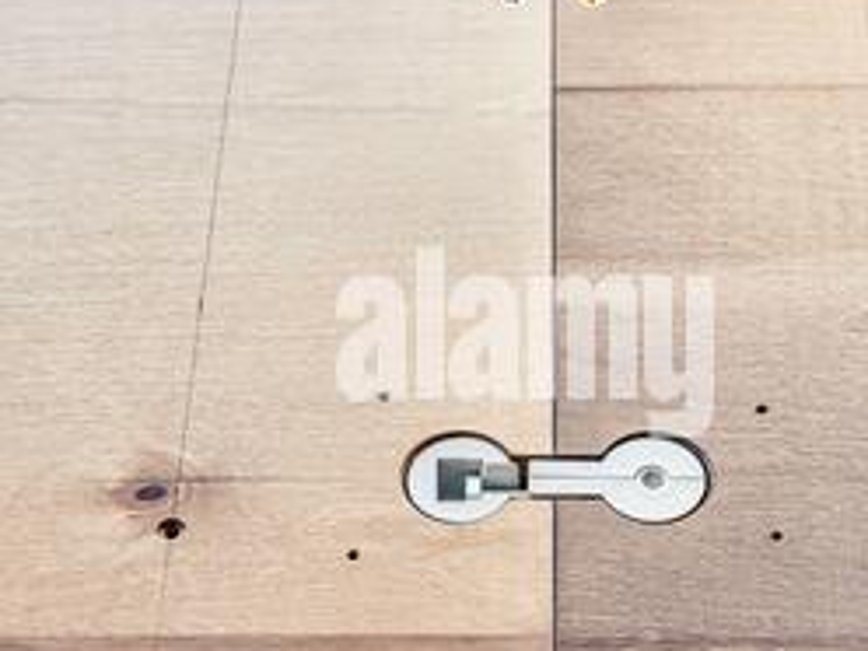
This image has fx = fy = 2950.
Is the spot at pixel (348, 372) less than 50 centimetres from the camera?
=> no
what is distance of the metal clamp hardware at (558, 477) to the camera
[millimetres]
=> Depth: 981 millimetres.
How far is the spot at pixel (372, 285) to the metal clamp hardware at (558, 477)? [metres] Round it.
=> Somewhere around 0.10 metres.
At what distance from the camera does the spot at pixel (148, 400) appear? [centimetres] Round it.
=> Looks like 100 centimetres.
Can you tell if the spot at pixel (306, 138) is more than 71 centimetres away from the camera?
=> yes
